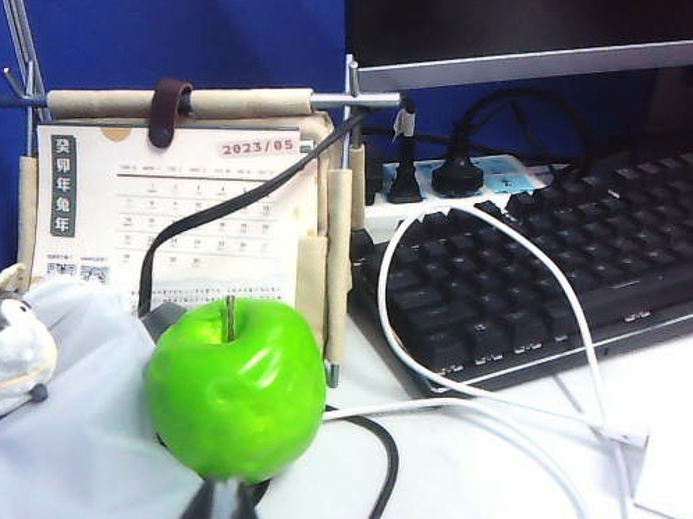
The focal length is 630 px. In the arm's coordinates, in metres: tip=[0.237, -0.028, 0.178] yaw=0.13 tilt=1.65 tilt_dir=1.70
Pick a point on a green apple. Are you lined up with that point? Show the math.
Green apple: pixel (234, 386)
Going straight down, the gripper lands: below the picture
Offset right in the picture ~ -0.022 m
Offset up in the picture ~ 0.136 m
Picture right, in the arm's axes = (cos(yaw), sin(yaw)) = (cos(0.13), sin(0.13)) = (0.992, 0.130)
Picture up, in the arm's axes = (-sin(yaw), cos(yaw)) = (-0.130, 0.992)
Move = offset right * picture right + offset up * picture up = -0.022 * (0.992, 0.130) + 0.136 * (-0.130, 0.992) = (-0.040, 0.132) m
New position = tip + move = (0.237, -0.028) + (-0.040, 0.132) = (0.197, 0.104) m
Length of the move = sqrt((-0.040)**2 + 0.132**2) = 0.138 m
Lined up (within 0.02 m)? 0.138 >= 0.02, so no
